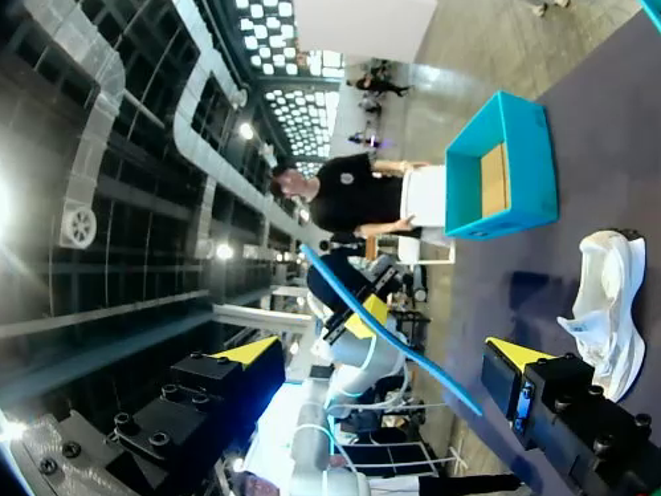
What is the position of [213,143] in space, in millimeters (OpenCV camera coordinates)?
(-2951, -2463, 6095)

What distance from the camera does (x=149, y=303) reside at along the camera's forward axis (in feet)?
15.686

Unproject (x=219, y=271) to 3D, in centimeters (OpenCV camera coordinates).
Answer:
(-293.3, 60.3, 688.7)

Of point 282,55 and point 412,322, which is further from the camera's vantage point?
point 282,55

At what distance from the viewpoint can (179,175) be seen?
5.264 meters

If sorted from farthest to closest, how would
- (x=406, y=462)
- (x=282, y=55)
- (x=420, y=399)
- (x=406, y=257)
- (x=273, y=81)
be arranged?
(x=273, y=81), (x=282, y=55), (x=420, y=399), (x=406, y=462), (x=406, y=257)

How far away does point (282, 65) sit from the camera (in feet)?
20.767

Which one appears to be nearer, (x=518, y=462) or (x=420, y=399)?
(x=518, y=462)

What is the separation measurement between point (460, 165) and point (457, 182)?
2.55 inches

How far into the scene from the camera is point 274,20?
4.718 metres

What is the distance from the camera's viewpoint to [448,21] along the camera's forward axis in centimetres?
305.1

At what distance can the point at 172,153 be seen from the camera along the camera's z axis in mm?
4925

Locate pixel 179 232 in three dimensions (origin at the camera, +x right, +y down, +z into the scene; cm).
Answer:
(-341.2, -31.0, 559.2)

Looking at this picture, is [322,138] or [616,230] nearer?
[616,230]

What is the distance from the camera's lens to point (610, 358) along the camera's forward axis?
8.23 inches

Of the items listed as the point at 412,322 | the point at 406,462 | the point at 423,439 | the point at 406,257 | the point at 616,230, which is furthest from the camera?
the point at 412,322

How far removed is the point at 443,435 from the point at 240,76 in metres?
8.409

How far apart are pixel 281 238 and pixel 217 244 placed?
1963 millimetres

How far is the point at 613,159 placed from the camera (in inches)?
10.83

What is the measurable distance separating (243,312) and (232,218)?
2629 mm

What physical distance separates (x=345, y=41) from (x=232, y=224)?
547.0 cm

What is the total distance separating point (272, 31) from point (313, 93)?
93.67 inches

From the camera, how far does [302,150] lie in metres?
8.018
